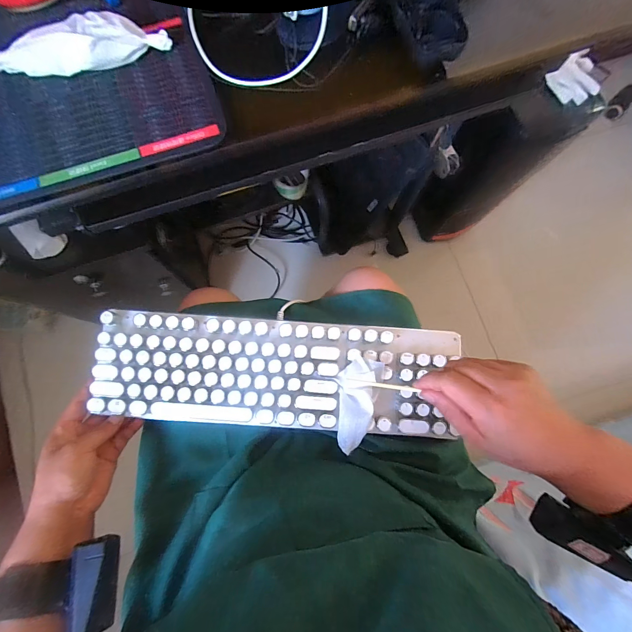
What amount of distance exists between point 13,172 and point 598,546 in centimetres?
58.8

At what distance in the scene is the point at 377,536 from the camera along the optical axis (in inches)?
9.02

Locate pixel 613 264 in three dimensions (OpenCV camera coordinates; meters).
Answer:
(1.341, -0.228, 1.489)

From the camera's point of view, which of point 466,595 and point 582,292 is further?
point 582,292

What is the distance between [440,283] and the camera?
1.04m

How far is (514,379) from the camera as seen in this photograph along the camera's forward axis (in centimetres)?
25.8

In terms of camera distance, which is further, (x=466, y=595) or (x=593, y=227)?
(x=593, y=227)

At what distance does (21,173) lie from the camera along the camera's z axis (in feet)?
0.90

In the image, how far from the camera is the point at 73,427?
1.070 ft

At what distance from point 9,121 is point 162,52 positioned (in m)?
0.15

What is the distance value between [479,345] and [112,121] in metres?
1.06

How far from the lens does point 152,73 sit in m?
0.30

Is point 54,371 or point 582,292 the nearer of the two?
point 54,371

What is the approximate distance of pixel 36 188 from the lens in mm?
276

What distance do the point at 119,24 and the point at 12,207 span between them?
186mm

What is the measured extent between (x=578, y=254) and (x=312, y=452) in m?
1.85

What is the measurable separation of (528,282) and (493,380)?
6.513ft

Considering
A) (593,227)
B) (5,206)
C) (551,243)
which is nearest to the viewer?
(5,206)

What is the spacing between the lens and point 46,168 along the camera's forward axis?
0.28 m

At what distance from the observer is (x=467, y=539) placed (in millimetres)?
322

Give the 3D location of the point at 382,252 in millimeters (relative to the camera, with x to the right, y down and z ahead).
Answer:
(209, -198, 1016)

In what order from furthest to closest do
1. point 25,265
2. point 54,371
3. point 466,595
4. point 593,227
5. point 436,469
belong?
point 593,227 > point 54,371 > point 25,265 > point 436,469 > point 466,595

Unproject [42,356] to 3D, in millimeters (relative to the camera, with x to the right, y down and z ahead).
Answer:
(-798, 119, 869)
